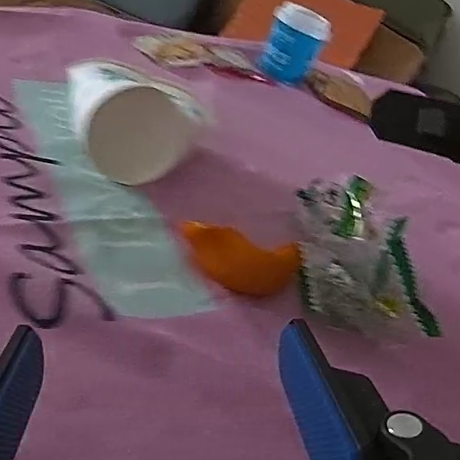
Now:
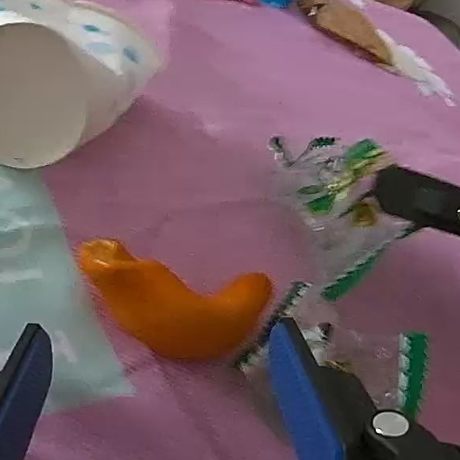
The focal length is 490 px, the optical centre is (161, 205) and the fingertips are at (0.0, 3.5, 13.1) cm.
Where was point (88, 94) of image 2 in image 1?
[181, 133]
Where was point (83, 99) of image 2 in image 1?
[177, 140]
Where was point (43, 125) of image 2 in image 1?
[149, 154]
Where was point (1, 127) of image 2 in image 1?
[125, 154]
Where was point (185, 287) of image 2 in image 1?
[252, 245]
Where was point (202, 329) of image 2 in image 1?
[264, 270]
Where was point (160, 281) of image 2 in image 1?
[236, 239]
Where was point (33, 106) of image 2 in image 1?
[144, 141]
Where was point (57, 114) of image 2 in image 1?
[160, 146]
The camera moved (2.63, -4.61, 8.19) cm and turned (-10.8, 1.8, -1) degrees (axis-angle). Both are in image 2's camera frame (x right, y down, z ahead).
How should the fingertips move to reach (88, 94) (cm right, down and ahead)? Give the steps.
Match in image 1: (181, 133)
Lens distortion: small
Without the rotation = (181, 133) rotated by (10.8, -1.8, 1) degrees = (168, 35)
Parallax in x = 168 - 88 = 80 px
Pixels from centre = 168 - 161 = 7 px
Depth = (focal length × move right - pixels from centre × move ahead) / parallax = (490 × 2.63 - 7 × 8.19) / 80 = (1288.7 - 57.33) / 80 = 1231.37 / 80 = 15.4 cm
Right of the camera ≈ -2.4 cm
Down from the camera ≈ -3.6 cm
From the fingertips = (right, down, depth) - fingertips = (-2.4, -3.6, 15.4) - (0.0, 3.5, 13.1) = (-2.4, -7.1, 2.3) cm
Would the fingertips close on that exact spot? no
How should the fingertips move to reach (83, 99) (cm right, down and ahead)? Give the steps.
Match in image 1: (177, 140)
Lens distortion: small
Without the rotation = (177, 140) rotated by (10.8, -1.8, 1) degrees = (164, 43)
Parallax in x = 164 - 83 = 81 px
Pixels from centre = 164 - 161 = 3 px
Depth = (focal length × move right - pixels from centre × move ahead) / parallax = (490 × 2.63 - 3 × 8.19) / 81 = (1288.7 - 24.57) / 81 = 1264.13 / 81 = 15.6 cm
Right of the camera = (x - centre x) × depth / focal length = (83 - 161) × 15.6 / 490 = -2.5 cm
Down from the camera = (y - centre y) × depth / focal length = (99 - 205) × 15.6 / 490 = -3.4 cm
From the fingertips = (right, down, depth) - fingertips = (-2.5, -3.4, 15.6) - (0.0, 3.5, 13.1) = (-2.5, -6.9, 2.5) cm
Would the fingertips close on that exact spot? no
